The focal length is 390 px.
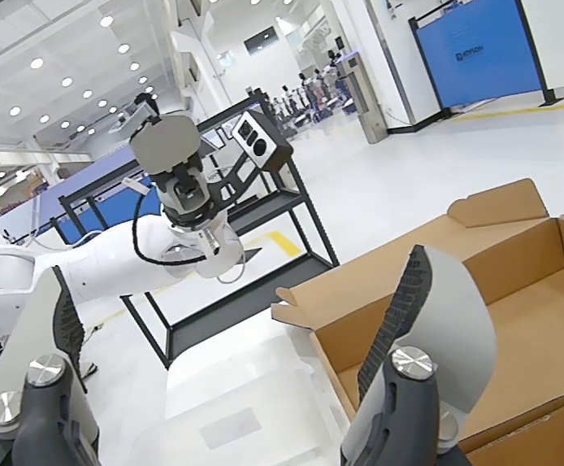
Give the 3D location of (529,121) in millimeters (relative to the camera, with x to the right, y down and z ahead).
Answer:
(1961, -880, 3356)

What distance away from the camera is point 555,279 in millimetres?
481

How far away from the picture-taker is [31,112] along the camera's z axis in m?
5.644

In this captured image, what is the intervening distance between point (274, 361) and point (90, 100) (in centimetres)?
643.2

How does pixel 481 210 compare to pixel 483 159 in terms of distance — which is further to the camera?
pixel 483 159

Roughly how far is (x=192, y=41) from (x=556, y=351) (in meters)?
6.268

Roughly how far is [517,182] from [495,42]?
153.62 inches

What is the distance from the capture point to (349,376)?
1.562 ft

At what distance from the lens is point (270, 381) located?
0.378 metres

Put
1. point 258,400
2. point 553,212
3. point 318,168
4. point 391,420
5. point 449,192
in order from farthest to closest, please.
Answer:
point 318,168
point 449,192
point 553,212
point 258,400
point 391,420

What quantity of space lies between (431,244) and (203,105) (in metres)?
5.802

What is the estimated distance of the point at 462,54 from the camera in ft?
13.245

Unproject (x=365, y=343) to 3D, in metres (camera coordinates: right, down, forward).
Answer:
(0.096, 0.137, 0.486)

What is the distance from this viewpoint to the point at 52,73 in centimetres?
558.1

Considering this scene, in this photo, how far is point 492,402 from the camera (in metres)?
0.366

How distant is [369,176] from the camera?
12.982 feet

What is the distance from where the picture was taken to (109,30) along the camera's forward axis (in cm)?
568.2

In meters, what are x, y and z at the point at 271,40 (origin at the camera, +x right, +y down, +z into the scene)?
(-0.209, -2.861, 6.063)

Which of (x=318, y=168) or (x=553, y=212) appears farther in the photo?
(x=318, y=168)

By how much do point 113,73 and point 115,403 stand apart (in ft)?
17.290

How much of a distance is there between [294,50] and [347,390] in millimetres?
6426

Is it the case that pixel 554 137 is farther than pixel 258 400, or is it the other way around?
pixel 554 137

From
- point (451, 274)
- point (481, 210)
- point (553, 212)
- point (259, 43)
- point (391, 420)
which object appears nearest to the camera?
point (391, 420)
